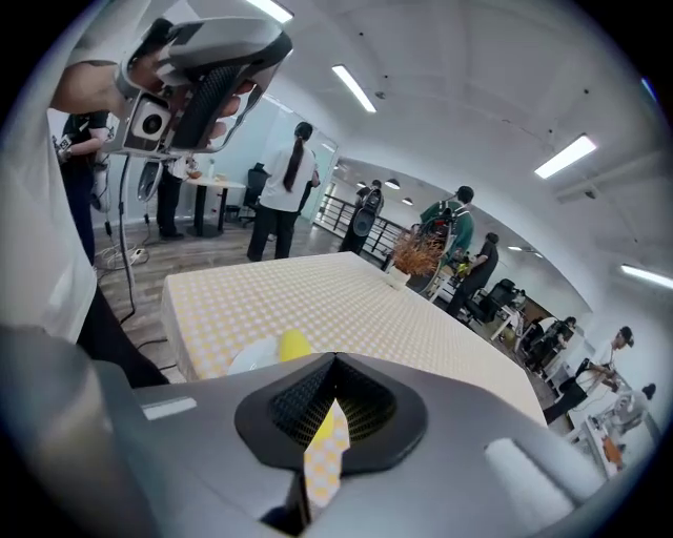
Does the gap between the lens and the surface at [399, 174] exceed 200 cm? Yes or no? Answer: Yes
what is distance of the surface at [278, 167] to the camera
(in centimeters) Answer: 123.6 cm
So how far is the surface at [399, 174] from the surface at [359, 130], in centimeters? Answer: 167.8 cm
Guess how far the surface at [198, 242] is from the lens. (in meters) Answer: 1.474 m
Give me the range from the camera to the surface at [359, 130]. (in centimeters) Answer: 332.9 cm
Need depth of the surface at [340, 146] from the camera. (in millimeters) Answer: 3562 mm
